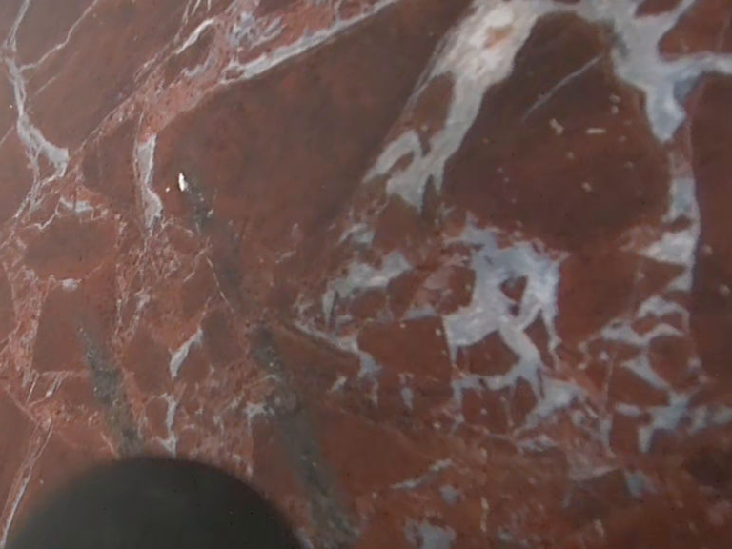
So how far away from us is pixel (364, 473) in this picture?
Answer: about 15 cm
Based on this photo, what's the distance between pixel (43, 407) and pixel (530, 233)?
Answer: about 14 cm
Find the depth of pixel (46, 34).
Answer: about 23 cm
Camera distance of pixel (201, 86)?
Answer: about 19 cm
